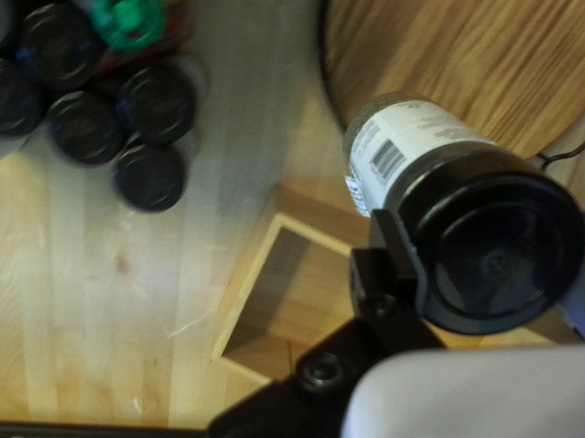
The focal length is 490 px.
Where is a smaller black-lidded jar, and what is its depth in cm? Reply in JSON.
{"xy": [88, 135], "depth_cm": 28.8}
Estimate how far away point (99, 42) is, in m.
0.27
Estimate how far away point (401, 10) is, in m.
0.35
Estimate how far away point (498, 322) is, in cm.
15.3
